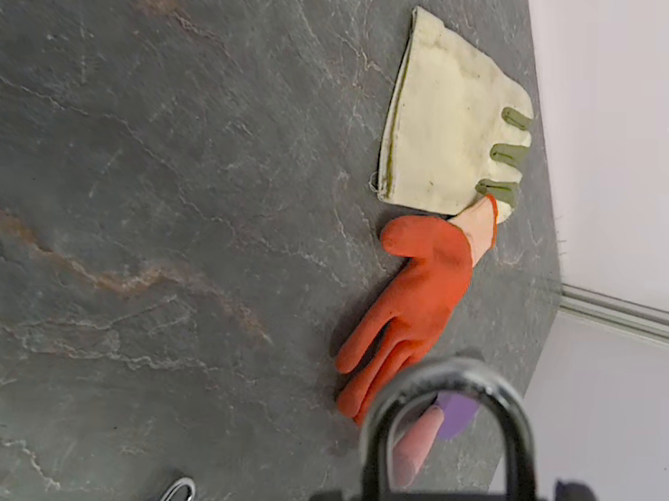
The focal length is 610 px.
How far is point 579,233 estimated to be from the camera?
0.823 m

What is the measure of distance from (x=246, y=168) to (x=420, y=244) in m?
0.180

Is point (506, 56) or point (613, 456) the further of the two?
point (613, 456)

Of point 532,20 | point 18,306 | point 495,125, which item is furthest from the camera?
point 532,20

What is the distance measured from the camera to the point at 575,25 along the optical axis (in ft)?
1.943

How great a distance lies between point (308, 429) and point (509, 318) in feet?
1.210

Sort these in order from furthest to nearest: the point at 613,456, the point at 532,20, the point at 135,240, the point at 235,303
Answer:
the point at 613,456 → the point at 532,20 → the point at 235,303 → the point at 135,240

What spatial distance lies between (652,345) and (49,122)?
2.785 ft

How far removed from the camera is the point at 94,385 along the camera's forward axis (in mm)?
287

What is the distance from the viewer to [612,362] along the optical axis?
0.850m

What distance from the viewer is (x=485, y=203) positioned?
0.525m

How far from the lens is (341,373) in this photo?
1.441 ft

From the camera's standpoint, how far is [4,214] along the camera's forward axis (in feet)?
0.785

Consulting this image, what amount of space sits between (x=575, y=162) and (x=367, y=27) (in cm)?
45.8

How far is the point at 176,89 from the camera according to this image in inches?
11.02

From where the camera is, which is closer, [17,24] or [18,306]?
[17,24]

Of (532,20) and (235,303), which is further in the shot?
(532,20)

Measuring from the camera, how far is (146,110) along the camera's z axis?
0.271m

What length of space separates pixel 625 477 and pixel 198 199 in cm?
70.0

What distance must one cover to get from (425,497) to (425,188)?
38.1 cm

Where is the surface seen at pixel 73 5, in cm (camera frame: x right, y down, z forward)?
(-9.4, -8.6, 23.7)

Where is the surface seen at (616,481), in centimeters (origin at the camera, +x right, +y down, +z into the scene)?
(36.5, 27.5, 76.3)

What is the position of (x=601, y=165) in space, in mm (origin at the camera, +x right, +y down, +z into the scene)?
(336, -98, 713)
